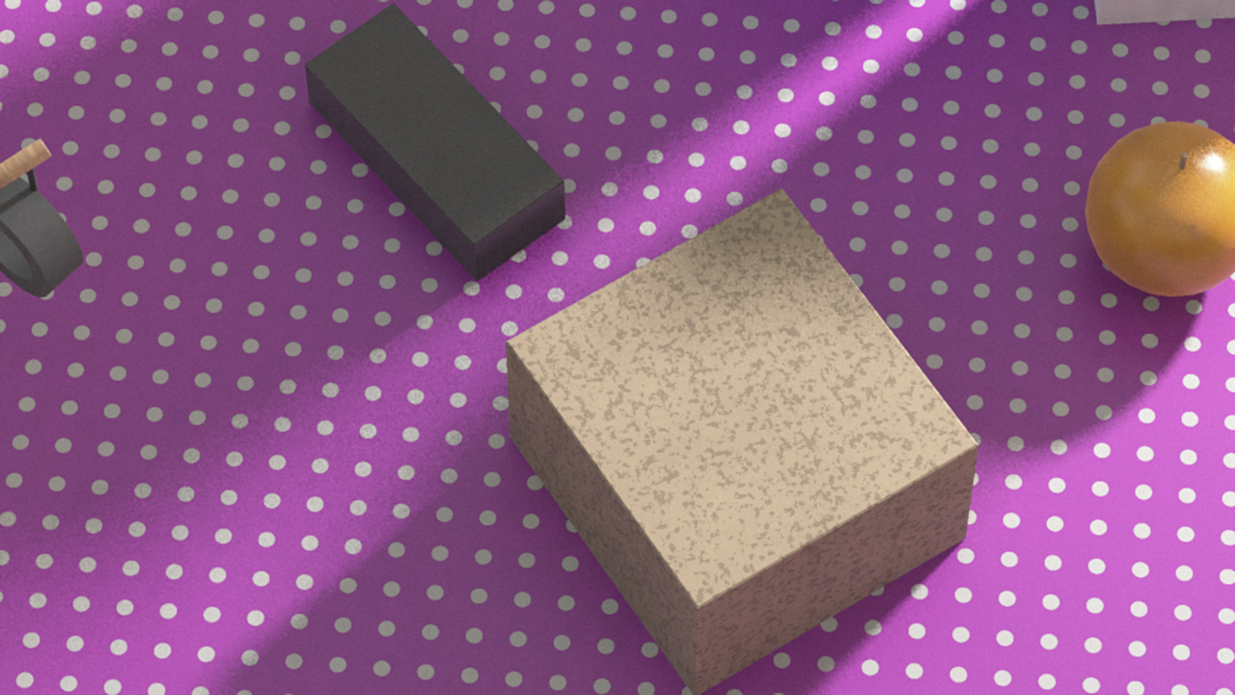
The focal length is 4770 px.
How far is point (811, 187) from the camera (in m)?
2.086
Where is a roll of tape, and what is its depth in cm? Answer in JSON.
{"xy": [35, 240], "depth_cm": 185.8}
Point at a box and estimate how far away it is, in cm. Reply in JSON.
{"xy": [739, 440], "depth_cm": 193.0}
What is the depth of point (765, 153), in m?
2.095
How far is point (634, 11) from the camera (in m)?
2.131
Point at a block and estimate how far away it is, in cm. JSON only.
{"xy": [435, 142], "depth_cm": 205.9}
